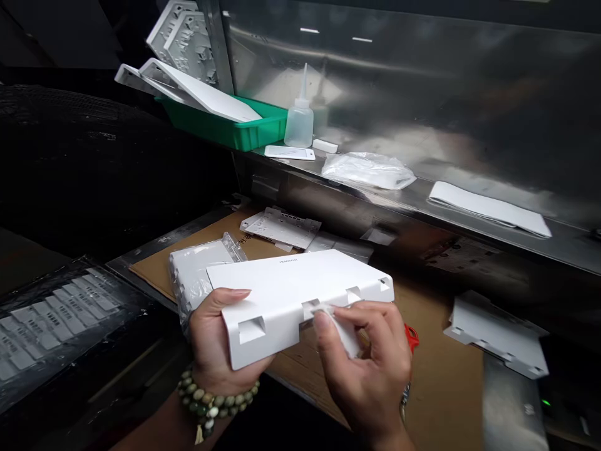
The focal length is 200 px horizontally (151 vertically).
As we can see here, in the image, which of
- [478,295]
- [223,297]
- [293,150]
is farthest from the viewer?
[478,295]

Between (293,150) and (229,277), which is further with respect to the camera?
(293,150)

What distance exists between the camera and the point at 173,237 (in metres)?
0.721

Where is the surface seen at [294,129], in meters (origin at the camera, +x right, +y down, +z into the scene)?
(-0.013, -0.288, 0.448)

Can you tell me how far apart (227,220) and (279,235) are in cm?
24.3

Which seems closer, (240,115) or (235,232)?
(240,115)

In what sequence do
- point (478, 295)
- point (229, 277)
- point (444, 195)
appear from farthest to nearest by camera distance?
1. point (478, 295)
2. point (444, 195)
3. point (229, 277)

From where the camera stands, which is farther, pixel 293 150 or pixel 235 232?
pixel 235 232

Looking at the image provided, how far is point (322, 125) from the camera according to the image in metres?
0.484

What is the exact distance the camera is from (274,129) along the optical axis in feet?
1.503

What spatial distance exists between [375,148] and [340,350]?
46.9cm

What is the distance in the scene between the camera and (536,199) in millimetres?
334

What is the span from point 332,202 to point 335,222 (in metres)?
0.129

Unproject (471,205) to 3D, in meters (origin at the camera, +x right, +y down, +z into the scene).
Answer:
(0.325, -0.050, 0.346)

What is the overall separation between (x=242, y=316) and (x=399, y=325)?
0.464 feet

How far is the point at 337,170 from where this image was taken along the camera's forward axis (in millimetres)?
377

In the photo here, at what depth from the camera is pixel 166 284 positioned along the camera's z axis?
578 mm

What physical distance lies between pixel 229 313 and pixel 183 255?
0.472m

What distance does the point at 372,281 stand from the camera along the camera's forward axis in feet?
0.858

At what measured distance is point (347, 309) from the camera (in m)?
0.176

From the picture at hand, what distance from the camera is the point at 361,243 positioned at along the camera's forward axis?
2.212 ft

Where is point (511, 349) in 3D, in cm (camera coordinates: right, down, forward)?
(55.4, 43.1, 46.5)

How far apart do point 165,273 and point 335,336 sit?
0.599 meters
